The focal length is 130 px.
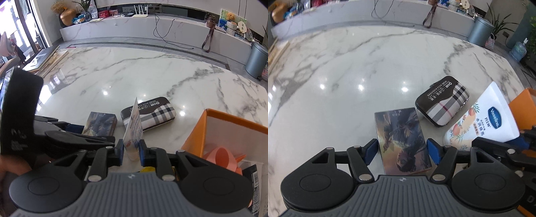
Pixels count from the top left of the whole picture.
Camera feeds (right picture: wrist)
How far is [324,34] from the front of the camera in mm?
298

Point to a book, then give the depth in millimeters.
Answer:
(402, 140), 141 millimeters

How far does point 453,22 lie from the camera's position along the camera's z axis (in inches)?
46.55

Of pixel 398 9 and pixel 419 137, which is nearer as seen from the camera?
pixel 419 137

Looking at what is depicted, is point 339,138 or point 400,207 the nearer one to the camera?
point 400,207

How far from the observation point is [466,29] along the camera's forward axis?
1.241 m

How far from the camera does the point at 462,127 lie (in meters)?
0.137

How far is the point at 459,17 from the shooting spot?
3.622 ft

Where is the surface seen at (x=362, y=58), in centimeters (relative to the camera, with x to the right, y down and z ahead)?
(-8.7, -11.7, 24.6)

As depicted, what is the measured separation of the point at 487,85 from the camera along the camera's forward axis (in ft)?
0.866

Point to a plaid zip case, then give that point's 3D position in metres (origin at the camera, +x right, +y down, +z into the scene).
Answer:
[443, 106], at (0.062, -0.008, 0.184)

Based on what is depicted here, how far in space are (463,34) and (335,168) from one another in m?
1.875

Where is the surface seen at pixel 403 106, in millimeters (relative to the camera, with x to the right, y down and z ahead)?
(2, -9, 201)

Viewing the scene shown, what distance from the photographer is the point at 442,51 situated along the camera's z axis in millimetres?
300

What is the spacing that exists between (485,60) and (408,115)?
1.237 ft

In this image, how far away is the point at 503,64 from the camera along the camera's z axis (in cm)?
36.0

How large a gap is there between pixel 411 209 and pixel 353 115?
0.542ft

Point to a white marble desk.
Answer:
[351,70]

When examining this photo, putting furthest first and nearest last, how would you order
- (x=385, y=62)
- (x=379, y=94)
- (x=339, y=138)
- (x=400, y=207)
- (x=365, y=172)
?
(x=385, y=62)
(x=379, y=94)
(x=339, y=138)
(x=365, y=172)
(x=400, y=207)

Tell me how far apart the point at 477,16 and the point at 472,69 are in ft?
5.342
